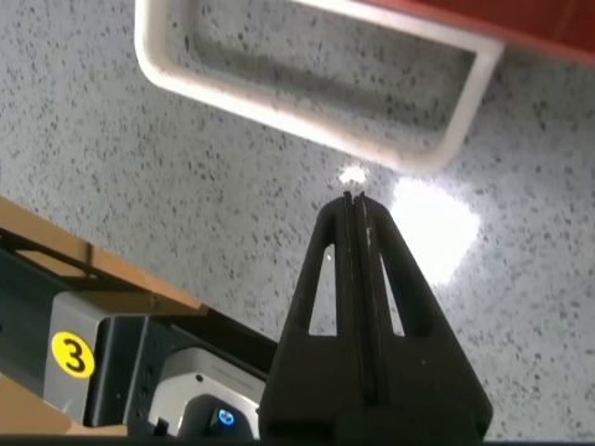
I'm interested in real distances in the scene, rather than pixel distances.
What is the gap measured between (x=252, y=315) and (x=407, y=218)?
123 mm

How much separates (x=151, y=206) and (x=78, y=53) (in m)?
0.099

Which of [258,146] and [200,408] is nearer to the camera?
[258,146]

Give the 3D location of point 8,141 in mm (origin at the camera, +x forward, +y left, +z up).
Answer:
(295, 205, 58)

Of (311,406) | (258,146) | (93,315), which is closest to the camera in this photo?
(311,406)

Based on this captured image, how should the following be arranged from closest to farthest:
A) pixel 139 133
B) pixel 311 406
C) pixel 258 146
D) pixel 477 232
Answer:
1. pixel 311 406
2. pixel 477 232
3. pixel 258 146
4. pixel 139 133

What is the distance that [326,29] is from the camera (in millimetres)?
187

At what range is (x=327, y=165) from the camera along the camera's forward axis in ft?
0.687

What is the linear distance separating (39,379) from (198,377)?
0.190 meters

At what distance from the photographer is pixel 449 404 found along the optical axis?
6.5 cm

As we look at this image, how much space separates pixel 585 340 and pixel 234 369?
264 millimetres

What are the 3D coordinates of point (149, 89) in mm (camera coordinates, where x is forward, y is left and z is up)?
(236, 84, 76)

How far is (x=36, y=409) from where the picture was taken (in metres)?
1.555

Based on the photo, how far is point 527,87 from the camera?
6.43 inches

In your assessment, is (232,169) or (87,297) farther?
(87,297)

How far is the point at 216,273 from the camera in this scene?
0.264 m

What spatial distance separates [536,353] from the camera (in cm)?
20.0

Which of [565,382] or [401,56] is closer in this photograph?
[401,56]

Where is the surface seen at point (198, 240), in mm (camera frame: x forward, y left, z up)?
(260, 62, -11)

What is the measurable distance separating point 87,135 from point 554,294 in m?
0.285

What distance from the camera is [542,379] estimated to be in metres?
0.203

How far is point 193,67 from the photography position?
22.0cm

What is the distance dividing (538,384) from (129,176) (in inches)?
10.59
